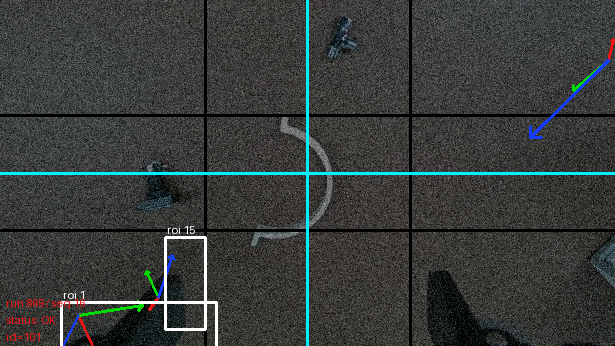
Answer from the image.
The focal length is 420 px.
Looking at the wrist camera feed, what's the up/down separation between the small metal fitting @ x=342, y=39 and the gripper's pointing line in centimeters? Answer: up by 14.4 cm
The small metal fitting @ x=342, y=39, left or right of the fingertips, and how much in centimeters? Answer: right by 2.2 cm
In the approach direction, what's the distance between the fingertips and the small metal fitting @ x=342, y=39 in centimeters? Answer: 41.2 cm
